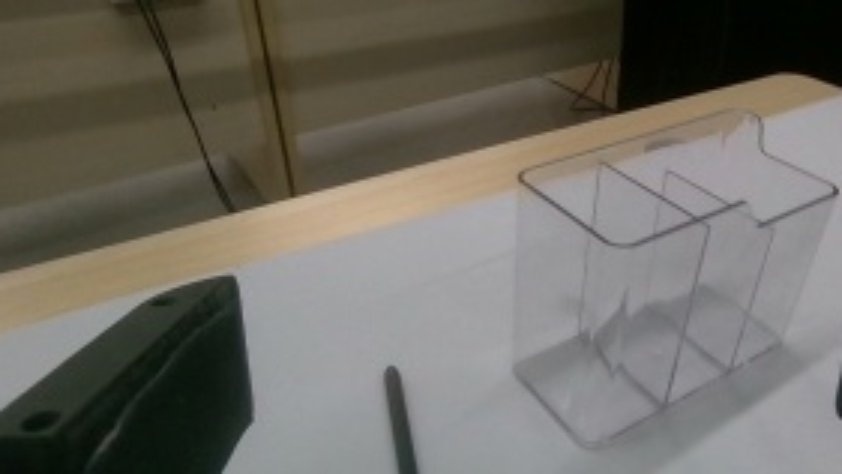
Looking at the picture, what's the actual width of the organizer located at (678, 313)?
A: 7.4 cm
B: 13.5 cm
B
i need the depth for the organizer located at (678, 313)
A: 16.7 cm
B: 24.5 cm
B
